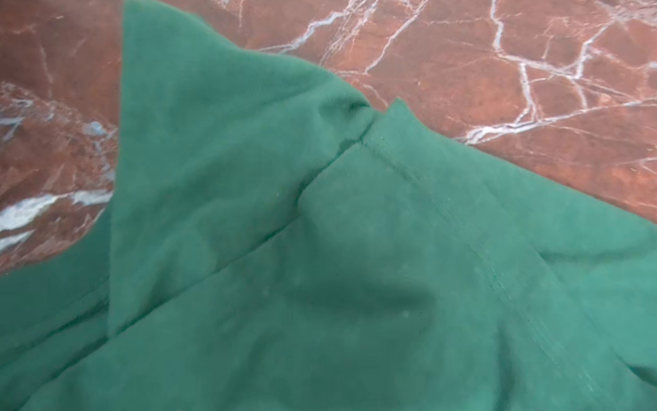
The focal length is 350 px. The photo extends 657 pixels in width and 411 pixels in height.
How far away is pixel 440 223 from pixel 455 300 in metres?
0.03

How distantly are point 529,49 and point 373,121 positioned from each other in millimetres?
100

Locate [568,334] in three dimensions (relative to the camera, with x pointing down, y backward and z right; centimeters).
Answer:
(5.3, -14.1, 10.6)

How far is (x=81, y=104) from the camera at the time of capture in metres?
0.19

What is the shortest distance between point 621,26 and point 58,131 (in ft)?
1.00

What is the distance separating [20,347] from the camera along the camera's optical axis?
152 mm

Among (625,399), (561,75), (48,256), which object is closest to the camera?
(625,399)

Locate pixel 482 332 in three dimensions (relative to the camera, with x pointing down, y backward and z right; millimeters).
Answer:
(53, -143, 68)

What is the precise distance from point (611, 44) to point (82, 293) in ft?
0.97

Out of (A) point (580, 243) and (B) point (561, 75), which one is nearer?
(A) point (580, 243)

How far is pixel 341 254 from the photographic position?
0.504 feet

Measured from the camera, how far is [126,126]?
168mm

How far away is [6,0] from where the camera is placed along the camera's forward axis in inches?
8.08

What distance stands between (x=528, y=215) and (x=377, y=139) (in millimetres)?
80

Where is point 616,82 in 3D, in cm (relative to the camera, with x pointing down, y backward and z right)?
(-6.3, -18.4, 16.0)

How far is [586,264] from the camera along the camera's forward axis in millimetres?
151

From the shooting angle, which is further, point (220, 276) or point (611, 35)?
point (611, 35)

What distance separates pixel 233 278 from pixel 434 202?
0.10 m

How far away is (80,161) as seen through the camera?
0.18 m

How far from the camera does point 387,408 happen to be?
138 mm

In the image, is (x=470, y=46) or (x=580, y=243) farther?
(x=470, y=46)

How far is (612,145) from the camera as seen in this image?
174 mm

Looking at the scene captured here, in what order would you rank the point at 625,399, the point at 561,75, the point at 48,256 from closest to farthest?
the point at 625,399
the point at 48,256
the point at 561,75
